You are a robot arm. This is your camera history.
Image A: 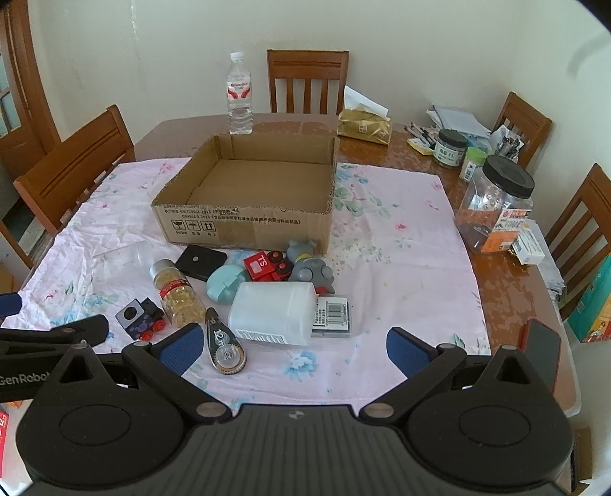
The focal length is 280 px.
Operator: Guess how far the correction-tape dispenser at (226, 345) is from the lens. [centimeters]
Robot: 30.1 cm
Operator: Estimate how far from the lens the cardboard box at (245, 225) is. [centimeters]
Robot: 36.7 cm
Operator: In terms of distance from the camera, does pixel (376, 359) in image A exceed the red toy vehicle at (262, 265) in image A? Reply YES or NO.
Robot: NO
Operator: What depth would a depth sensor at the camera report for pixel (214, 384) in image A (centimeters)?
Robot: 28.0 cm
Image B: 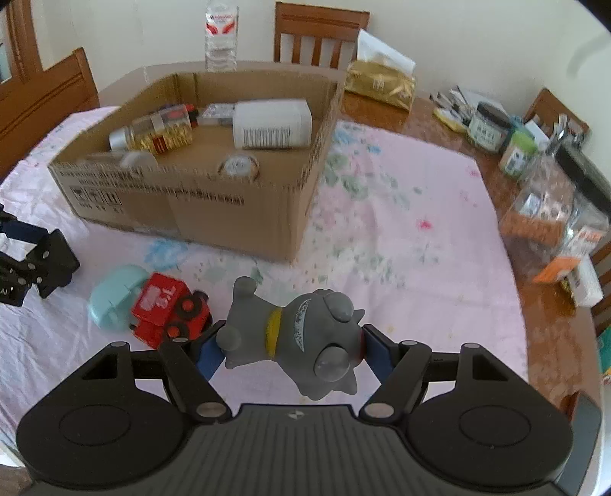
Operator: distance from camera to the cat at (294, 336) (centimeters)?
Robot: 11.6 cm
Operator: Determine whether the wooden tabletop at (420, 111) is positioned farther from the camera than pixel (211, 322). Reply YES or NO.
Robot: YES
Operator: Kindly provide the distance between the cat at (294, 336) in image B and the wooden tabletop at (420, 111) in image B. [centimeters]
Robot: 53.0 cm
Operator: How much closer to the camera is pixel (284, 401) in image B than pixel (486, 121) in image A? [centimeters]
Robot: 104.9 cm
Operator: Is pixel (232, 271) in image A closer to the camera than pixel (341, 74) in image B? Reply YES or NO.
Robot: YES
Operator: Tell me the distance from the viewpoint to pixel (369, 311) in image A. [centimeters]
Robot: 33.9 cm
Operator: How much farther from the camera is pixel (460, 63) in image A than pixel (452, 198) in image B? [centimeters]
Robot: 70.2 cm
